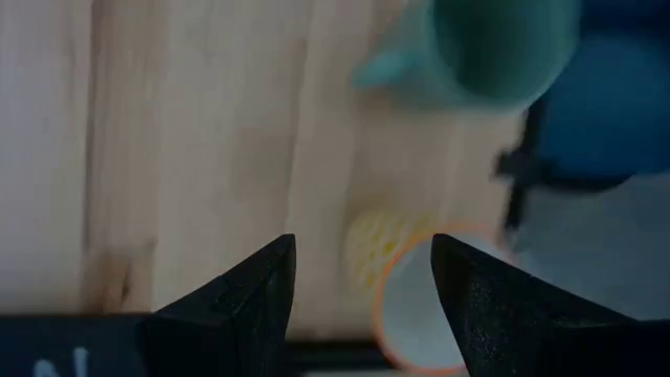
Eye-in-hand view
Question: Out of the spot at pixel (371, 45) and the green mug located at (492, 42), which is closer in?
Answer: The green mug located at (492, 42)

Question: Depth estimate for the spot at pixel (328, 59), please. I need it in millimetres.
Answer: 261 millimeters

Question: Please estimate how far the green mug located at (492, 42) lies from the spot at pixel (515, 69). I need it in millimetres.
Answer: 30 millimeters

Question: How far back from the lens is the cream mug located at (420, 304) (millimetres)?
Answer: 189 millimeters

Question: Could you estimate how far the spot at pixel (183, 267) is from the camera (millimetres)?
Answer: 258 millimeters

